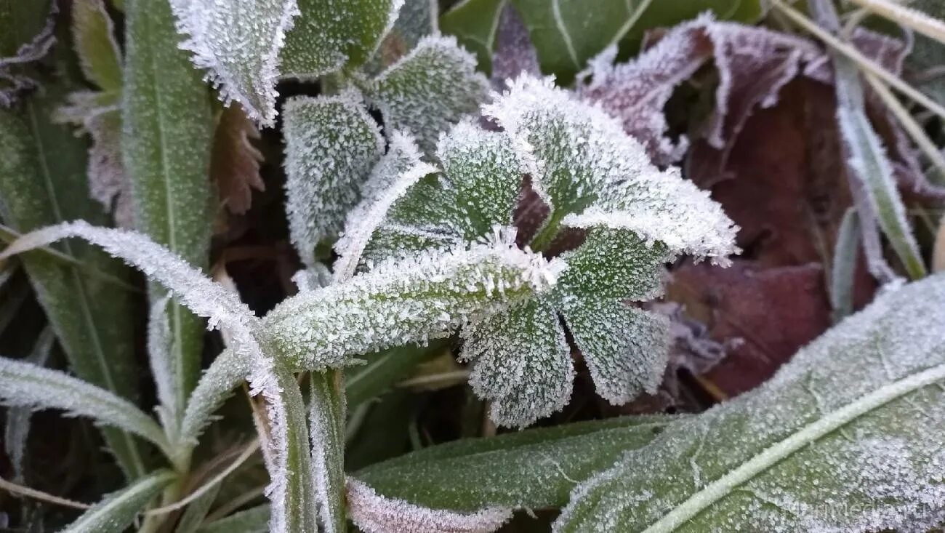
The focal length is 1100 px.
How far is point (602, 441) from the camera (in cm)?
15.2
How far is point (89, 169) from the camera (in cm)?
16.2
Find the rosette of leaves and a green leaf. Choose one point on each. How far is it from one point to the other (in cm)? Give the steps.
Rosette of leaves: at (575, 201), depth ≈ 14.0 cm
Green leaf: at (510, 465), depth ≈ 15.0 cm
Difference in the image plane ≈ 3.6 cm
Depth difference = 15.0 - 14.0 = 1.0 cm
Straight-line distance = sqrt(difference in the image plane^2 + depth difference^2) = sqrt(3.6^2 + 1.0^2) = 3.7 cm
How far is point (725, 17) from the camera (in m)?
0.173
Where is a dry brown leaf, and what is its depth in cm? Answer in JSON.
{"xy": [236, 160], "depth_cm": 15.9}
